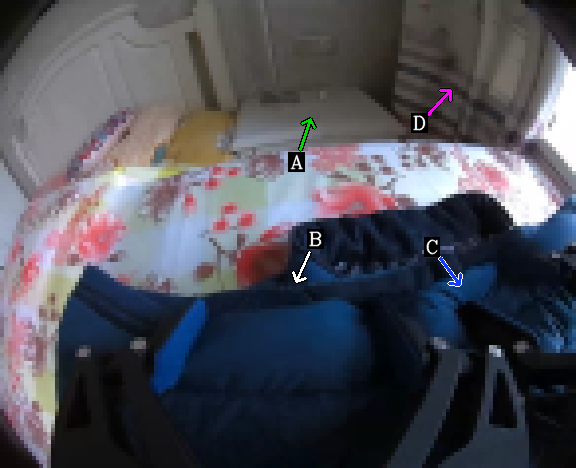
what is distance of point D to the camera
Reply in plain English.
It's about 0.444 meters away.
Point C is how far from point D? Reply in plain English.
0.727 meters or so.
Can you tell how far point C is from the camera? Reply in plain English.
Approximately 0.100 meters.
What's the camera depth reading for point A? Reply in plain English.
Depth: 0.593 meters.
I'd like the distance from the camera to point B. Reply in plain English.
That's 0.118 meters.
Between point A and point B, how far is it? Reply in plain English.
Somewhere around 0.607 meters.
